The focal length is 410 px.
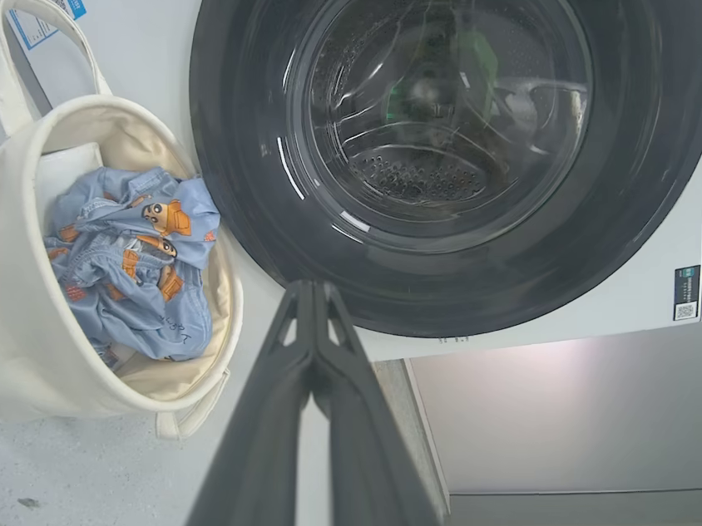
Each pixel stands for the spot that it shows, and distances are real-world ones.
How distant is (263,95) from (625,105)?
0.349 meters

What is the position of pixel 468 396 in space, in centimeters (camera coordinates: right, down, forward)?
(50.7, 58.1, 182.7)

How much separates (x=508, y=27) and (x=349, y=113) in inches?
7.14

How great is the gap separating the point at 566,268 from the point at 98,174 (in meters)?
0.484

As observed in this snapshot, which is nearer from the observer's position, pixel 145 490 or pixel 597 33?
pixel 597 33

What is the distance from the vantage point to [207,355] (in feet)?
1.410

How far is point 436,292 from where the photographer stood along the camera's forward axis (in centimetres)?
48.6

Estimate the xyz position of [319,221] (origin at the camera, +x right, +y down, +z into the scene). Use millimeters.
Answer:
(-37, -49, 483)

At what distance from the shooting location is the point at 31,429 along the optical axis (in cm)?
45.6

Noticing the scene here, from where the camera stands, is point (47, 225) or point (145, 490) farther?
point (145, 490)

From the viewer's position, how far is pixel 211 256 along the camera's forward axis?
488 mm

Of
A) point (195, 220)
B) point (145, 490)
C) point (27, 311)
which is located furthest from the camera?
point (145, 490)

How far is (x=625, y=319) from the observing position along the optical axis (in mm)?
492

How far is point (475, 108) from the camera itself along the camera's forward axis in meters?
0.437

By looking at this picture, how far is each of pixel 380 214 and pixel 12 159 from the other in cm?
35.8

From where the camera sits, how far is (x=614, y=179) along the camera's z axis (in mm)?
402

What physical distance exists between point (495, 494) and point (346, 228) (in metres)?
2.077

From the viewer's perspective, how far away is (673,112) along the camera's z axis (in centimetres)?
36.3

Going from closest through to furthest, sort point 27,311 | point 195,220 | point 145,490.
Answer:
point 27,311 → point 195,220 → point 145,490

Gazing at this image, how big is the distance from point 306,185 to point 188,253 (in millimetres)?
155

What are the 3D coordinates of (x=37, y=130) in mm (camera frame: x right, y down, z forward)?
(-211, -89, 255)

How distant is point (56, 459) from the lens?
1.572 feet
